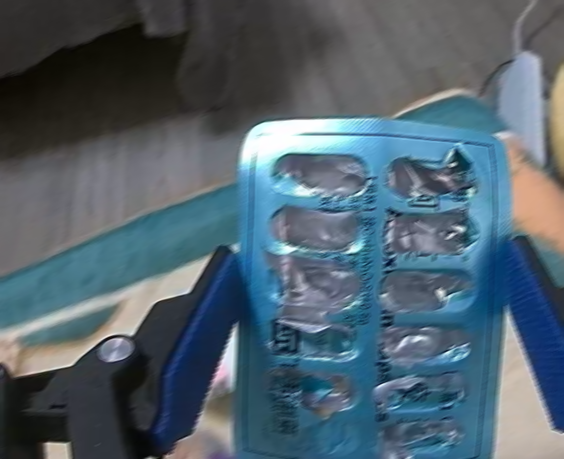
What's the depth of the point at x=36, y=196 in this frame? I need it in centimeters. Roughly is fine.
71

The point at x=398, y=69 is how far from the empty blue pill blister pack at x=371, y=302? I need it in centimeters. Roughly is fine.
68

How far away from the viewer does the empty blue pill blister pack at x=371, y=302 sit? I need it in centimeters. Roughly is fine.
11

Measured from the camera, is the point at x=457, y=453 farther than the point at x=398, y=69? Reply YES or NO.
NO

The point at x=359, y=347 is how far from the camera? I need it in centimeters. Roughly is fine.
11

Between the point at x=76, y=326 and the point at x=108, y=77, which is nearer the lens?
point at x=76, y=326

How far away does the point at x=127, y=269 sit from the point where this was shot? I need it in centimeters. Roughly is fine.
32

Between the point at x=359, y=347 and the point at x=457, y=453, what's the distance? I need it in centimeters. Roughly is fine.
4

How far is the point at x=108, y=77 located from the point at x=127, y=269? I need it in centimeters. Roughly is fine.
63

